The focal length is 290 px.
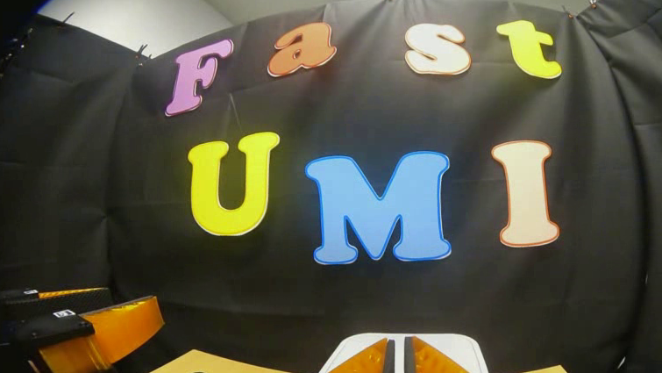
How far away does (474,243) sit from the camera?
57.3 centimetres

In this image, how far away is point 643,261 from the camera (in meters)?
0.360

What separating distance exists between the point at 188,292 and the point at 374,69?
2.998 feet

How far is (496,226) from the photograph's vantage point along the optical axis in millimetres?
563

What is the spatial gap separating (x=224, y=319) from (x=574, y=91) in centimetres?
128.6

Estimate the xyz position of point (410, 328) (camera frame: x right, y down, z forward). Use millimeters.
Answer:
(180, 395, 584)

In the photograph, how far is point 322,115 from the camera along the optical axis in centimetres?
71.3

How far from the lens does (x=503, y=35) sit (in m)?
0.620

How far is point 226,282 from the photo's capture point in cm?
72.2

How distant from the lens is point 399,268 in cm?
61.2

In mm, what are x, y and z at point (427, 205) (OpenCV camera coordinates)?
(220, 49, 613)

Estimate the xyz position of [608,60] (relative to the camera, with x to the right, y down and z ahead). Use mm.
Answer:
(829, -542, 480)

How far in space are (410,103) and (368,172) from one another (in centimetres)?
22.8

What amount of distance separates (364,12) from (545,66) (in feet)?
1.936

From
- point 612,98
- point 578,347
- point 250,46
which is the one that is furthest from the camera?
point 250,46

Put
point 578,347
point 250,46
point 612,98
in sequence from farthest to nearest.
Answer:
point 250,46
point 612,98
point 578,347

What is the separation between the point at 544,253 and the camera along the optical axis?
0.516 meters

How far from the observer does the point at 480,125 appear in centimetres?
60.6

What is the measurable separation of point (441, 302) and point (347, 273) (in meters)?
0.242

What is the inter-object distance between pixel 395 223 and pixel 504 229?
264 millimetres

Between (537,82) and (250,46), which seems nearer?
(537,82)

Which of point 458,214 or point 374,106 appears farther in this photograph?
point 374,106

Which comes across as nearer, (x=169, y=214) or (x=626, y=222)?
(x=626, y=222)
